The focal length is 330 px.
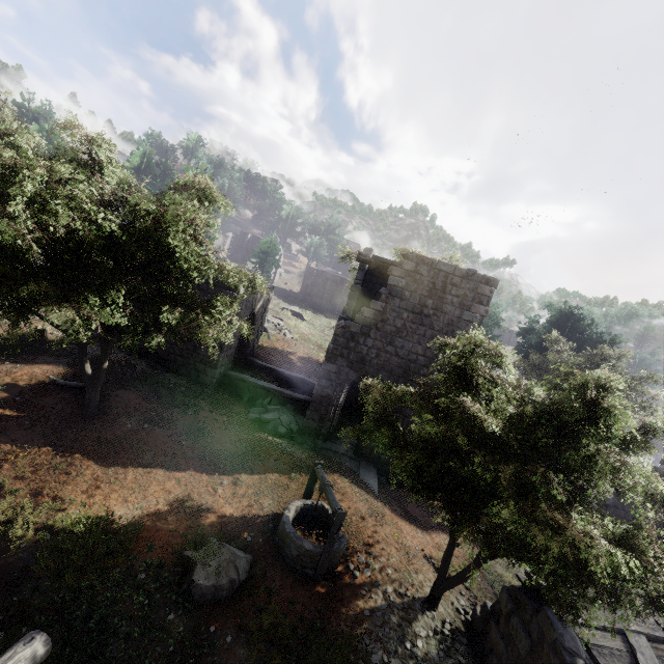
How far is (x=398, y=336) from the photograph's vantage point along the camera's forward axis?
14797 mm

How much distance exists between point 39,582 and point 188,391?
27.6 feet

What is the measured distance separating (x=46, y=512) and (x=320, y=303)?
43.6 metres

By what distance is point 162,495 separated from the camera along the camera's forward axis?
9.13 metres

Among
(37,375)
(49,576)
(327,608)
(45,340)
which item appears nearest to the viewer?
(49,576)

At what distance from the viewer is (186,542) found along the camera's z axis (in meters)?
8.23

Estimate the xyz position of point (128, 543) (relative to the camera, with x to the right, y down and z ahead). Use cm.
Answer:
(-462, 478, 752)

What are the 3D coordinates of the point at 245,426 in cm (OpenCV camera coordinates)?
(-363, 398, 1393)

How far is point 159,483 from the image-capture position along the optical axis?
9453 mm

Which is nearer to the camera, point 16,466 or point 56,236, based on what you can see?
point 56,236

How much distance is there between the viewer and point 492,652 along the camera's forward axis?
7961 millimetres

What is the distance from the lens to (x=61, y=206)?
7.46 meters

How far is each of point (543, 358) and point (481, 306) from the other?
13.6m

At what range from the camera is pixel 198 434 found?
12.0 m

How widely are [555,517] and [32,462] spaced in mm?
12159

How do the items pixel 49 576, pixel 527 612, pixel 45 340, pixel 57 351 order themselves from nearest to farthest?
pixel 49 576, pixel 527 612, pixel 57 351, pixel 45 340

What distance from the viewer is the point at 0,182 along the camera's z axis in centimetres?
750

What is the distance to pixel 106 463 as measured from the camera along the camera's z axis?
9.32m

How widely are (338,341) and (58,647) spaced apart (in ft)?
38.5

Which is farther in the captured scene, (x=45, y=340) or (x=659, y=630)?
(x=45, y=340)

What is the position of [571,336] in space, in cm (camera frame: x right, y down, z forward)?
(2454, 48, 3406)

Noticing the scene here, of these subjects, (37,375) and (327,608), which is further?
(37,375)

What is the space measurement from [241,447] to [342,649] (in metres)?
6.59
